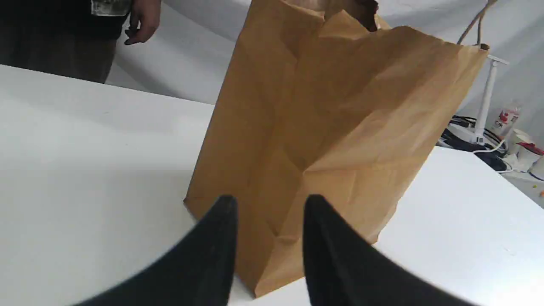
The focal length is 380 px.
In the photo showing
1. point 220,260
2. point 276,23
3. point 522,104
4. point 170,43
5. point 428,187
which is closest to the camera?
point 220,260

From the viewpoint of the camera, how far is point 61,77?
60.4 cm

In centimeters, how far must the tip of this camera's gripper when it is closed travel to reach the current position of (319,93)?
19.7

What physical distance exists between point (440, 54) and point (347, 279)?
257 millimetres

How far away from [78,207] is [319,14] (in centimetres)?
29.6

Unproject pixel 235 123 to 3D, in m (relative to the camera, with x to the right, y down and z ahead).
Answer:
(-0.031, -0.008, 0.372)

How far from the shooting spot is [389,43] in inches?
10.71

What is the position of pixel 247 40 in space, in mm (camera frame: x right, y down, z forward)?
(-19, -85, 359)

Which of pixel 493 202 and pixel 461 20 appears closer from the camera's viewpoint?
pixel 493 202

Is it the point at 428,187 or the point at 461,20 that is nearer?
the point at 428,187

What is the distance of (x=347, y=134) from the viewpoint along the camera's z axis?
0.30m

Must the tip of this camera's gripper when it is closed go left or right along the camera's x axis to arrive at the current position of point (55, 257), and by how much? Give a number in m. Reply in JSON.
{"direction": "left", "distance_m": 0.181}

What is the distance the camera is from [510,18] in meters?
1.50

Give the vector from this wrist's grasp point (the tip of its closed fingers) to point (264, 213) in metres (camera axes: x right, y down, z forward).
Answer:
(-0.004, 0.045, 0.222)

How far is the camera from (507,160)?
1464mm

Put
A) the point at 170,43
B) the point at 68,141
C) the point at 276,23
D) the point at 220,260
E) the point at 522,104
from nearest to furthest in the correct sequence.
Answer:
the point at 220,260
the point at 276,23
the point at 68,141
the point at 170,43
the point at 522,104

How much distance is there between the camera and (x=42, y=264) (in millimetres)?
316

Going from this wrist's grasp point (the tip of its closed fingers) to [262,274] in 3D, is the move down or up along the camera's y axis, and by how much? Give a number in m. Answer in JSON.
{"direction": "down", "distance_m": 0.099}

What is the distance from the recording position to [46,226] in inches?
13.82

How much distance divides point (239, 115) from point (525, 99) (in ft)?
6.03

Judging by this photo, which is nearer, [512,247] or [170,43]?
[512,247]

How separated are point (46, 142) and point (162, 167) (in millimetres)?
136

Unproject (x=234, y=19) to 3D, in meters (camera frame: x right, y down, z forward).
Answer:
(-0.108, -0.368, 1.266)

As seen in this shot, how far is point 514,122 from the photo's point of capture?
176.0 cm

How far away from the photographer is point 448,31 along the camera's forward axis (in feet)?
4.73

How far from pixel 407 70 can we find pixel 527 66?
1724mm

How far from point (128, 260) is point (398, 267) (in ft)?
1.06
